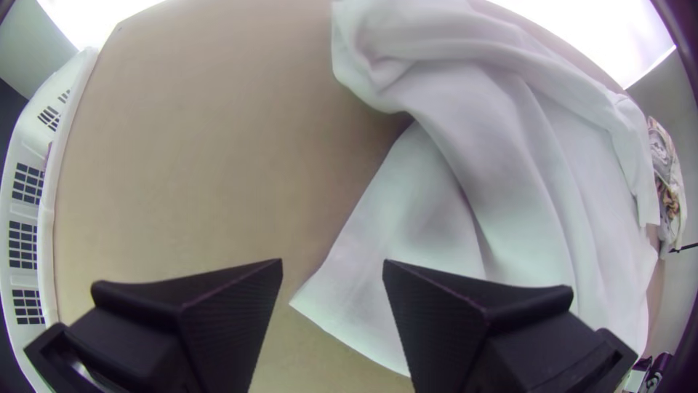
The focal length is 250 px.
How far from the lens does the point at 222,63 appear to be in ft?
0.526

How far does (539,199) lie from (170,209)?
0.757 feet

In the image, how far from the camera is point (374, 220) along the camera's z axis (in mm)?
139

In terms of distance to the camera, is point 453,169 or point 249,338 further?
point 453,169

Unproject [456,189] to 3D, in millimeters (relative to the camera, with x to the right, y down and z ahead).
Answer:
(74, -7, 136)

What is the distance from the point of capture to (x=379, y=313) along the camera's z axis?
0.128m

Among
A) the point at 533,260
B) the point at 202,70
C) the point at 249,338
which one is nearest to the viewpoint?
the point at 249,338

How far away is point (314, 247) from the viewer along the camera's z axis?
0.450ft

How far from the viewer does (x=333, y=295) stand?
131 mm

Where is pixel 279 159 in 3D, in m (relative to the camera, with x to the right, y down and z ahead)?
(-0.031, -0.025, 0.146)

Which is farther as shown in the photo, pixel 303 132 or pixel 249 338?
pixel 303 132

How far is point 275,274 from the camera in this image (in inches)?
3.88

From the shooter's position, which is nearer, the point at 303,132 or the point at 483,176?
the point at 483,176

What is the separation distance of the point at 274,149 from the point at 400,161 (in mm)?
76

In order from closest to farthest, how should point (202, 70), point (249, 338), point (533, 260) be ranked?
point (249, 338)
point (533, 260)
point (202, 70)

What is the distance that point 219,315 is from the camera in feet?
0.182

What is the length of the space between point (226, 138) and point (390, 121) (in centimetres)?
10.7

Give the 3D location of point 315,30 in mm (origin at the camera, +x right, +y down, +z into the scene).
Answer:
(-12, -137, 168)

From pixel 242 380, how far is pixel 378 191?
11.7cm

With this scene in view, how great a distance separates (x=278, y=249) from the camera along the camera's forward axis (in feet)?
0.447

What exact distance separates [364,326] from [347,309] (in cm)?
1.4

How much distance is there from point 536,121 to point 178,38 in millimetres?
307

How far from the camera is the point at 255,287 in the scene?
0.078 m
